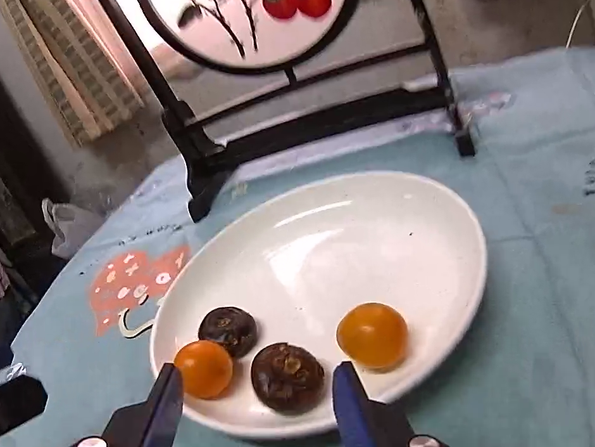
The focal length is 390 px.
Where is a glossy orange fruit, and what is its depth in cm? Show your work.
Pixel: (372, 333)
Edges: (367, 367), (377, 303)
Apparent size = √((377 − 367)² + (367 − 303)²) = 65 px
Actual size ≈ 3.6 cm
Distance from the camera = focal length × actual size / apparent size = 390 × 3.6 / 65 = 21.6 cm
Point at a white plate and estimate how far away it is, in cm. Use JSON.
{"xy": [326, 247], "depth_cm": 33.2}
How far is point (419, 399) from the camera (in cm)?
19.7
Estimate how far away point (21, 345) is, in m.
0.468
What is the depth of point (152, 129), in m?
1.264
